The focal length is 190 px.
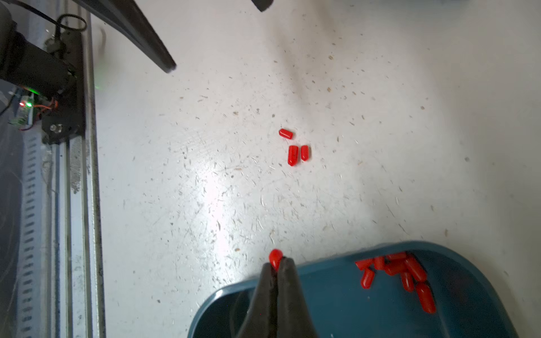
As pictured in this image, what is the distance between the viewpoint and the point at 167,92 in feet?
0.944

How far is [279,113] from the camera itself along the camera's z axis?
0.834 ft

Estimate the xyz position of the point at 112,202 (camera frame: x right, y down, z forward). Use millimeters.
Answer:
(-228, 48, 270)

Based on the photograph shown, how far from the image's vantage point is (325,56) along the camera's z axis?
25.9 centimetres

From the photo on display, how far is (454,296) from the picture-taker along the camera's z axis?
174 mm

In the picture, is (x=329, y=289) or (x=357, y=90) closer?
(x=329, y=289)

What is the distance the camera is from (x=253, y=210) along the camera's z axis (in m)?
0.237

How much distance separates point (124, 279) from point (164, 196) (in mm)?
110

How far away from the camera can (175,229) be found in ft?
0.816

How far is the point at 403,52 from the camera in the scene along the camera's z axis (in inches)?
9.59

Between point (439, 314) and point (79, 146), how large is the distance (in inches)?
20.01

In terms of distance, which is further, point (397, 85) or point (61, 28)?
point (61, 28)

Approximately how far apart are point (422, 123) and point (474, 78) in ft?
0.264

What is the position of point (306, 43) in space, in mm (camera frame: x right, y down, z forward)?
(48, -162, 267)

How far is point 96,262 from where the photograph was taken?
25.9 centimetres

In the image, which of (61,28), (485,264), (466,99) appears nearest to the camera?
(485,264)

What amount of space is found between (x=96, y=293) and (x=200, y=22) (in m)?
0.391

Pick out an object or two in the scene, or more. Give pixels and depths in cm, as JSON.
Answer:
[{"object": "box", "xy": [337, 304], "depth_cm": 20.4}]
